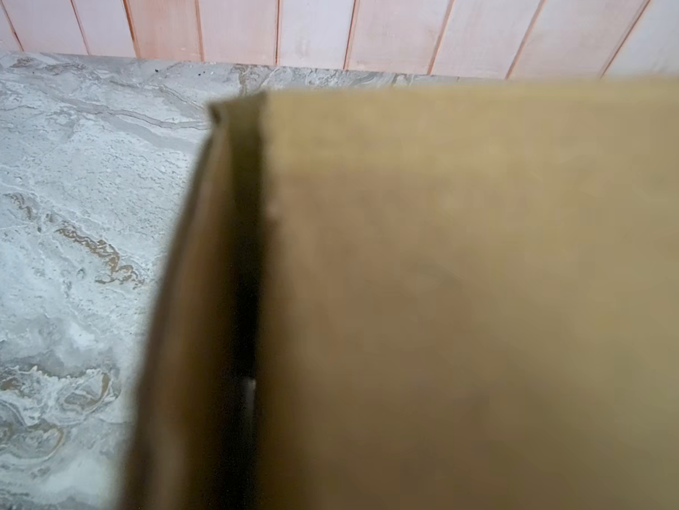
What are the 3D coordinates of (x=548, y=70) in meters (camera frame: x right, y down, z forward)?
(0.179, -0.153, 0.378)

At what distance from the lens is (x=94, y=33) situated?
1.034ft

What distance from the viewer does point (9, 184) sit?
0.710 feet

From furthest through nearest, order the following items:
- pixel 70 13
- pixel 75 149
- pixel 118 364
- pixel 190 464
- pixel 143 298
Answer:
pixel 70 13 → pixel 75 149 → pixel 143 298 → pixel 118 364 → pixel 190 464

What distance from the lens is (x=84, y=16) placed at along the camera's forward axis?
30.4 centimetres

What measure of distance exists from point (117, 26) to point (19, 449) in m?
0.337

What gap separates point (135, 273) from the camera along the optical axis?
0.641ft

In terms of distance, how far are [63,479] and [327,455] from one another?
13.5 centimetres

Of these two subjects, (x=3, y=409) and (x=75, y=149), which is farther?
(x=75, y=149)

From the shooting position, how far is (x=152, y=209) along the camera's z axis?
0.223m

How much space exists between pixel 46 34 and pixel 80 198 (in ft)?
0.715

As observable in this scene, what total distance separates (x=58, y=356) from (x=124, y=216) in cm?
8.9

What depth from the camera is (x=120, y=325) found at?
17.6 cm

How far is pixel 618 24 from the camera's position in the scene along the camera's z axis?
35.5 cm

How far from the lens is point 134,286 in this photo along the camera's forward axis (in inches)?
7.50

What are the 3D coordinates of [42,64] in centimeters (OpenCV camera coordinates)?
(-27.6, -16.7, 30.1)
